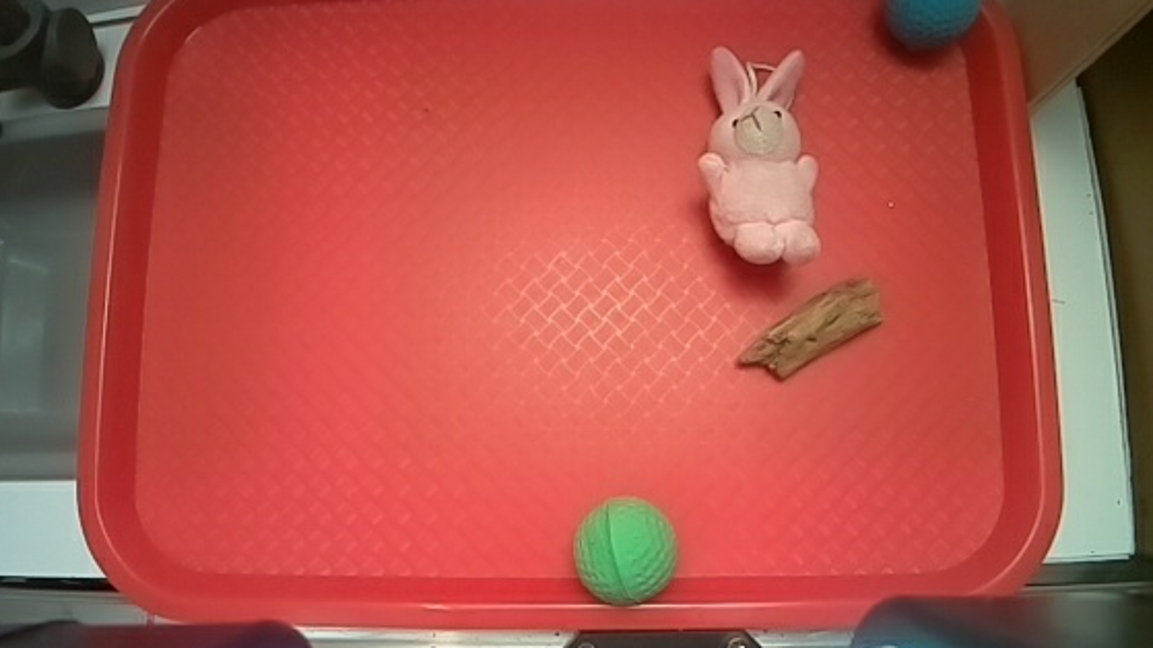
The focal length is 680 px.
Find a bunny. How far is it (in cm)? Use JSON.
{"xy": [762, 157], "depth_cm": 26.4}
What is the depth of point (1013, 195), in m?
0.28
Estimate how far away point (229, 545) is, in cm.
29.2
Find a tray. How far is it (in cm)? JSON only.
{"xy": [351, 325], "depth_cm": 29.9}
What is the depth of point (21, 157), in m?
0.32
